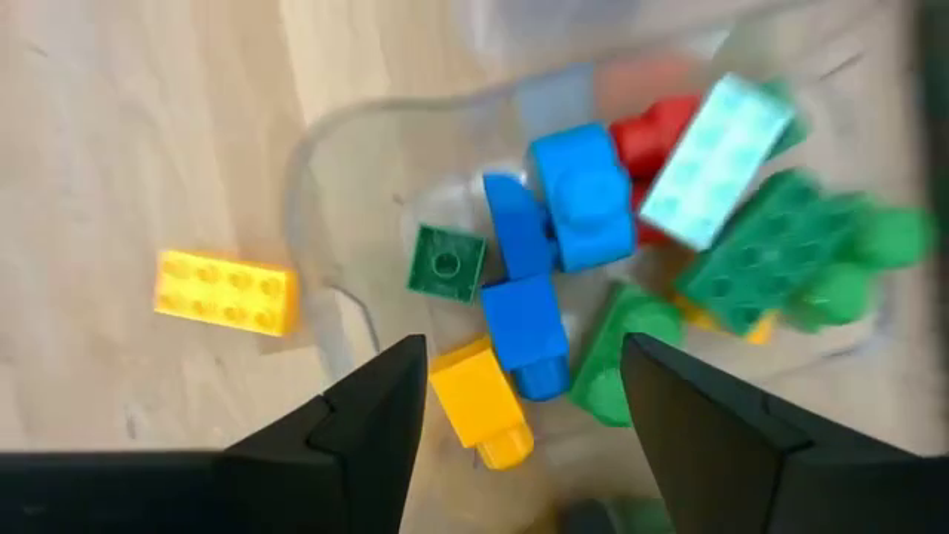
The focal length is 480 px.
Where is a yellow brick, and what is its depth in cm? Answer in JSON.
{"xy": [229, 294], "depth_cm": 23.2}
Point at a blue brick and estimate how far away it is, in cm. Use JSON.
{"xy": [584, 178], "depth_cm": 19.0}
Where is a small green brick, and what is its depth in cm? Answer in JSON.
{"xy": [450, 249], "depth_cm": 22.0}
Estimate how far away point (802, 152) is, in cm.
23.5
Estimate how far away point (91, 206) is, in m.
0.252
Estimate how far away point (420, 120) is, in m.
0.242
